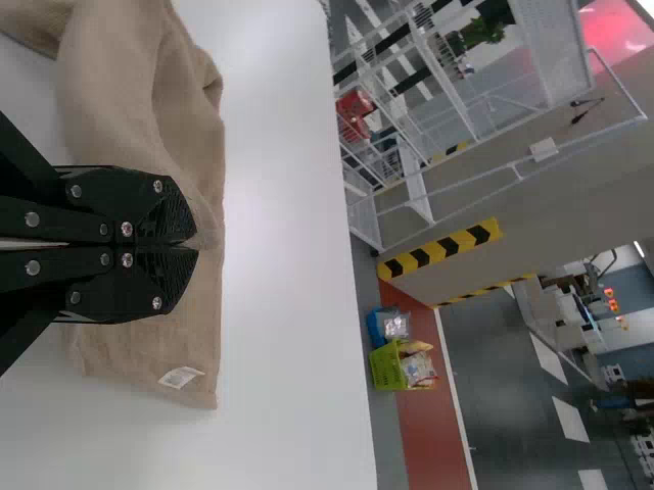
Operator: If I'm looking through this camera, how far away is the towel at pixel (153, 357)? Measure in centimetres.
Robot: 33.9 centimetres
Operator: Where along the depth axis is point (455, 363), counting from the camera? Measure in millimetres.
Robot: 3148 millimetres
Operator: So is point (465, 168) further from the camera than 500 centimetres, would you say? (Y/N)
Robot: N
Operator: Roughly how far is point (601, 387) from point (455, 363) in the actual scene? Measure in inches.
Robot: 353.3 inches
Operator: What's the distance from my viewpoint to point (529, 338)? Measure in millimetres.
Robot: 5969 millimetres
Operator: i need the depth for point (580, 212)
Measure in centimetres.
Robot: 214.8 centimetres
